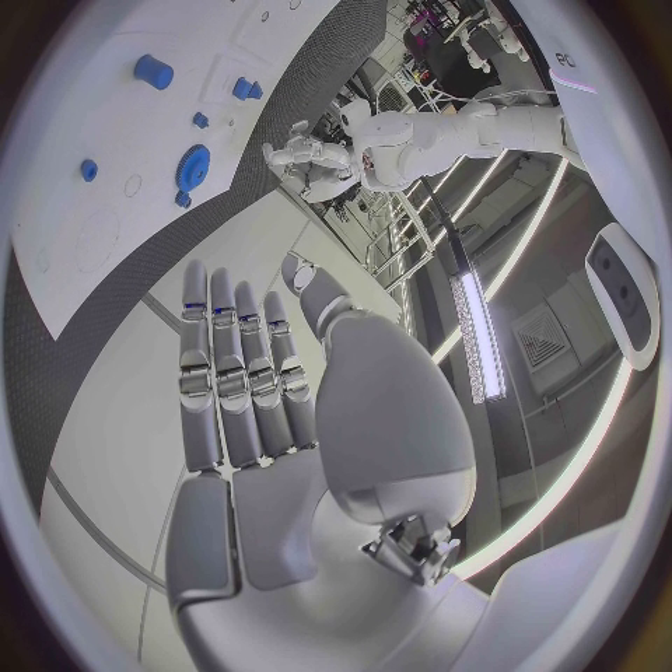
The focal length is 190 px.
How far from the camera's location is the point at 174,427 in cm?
82.6

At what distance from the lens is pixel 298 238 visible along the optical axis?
1.153 metres

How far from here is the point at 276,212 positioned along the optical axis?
1.080 metres

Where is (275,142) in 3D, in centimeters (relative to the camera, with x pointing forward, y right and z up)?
(39.6, -14.6, 41.3)

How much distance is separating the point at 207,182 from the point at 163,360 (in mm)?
992

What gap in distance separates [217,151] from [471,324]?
747 millimetres

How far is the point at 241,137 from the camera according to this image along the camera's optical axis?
10.35 inches

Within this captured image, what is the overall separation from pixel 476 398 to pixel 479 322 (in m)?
0.193

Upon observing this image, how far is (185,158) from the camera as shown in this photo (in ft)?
0.566

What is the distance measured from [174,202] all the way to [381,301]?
4.050 feet

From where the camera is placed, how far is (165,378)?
840 mm

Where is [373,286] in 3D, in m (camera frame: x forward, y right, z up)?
(1.268, 0.298, 0.267)

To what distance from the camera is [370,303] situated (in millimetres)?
1267

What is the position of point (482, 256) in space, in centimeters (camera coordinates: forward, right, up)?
(205.3, 212.9, 87.1)

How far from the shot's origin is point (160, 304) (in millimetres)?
849

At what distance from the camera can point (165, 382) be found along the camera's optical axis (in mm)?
837

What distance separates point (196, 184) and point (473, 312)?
75.4 cm
